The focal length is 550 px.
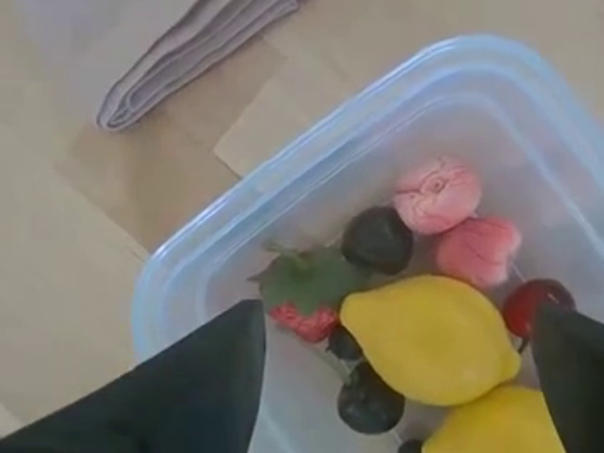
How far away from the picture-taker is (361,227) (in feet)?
0.62

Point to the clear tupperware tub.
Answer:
[520,98]

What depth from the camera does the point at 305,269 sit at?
0.19 metres

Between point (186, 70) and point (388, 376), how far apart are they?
132mm

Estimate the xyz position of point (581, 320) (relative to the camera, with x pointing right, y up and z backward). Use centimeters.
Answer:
(5.1, -1.7, -9.5)

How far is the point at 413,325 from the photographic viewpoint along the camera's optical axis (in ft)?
0.54

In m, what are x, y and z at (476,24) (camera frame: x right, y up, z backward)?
(0.063, 0.073, -0.197)

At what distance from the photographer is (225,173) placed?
214mm

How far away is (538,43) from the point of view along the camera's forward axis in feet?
0.63

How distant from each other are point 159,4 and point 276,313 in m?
0.12

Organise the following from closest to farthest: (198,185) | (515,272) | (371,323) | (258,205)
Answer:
(258,205), (371,323), (515,272), (198,185)

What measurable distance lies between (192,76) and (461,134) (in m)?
0.10

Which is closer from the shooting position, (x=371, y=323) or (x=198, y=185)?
(x=371, y=323)

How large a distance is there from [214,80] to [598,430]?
181 mm

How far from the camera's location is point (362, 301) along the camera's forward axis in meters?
0.18

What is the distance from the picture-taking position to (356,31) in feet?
0.68

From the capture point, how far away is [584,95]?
0.19m

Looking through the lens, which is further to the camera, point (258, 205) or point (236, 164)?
point (236, 164)
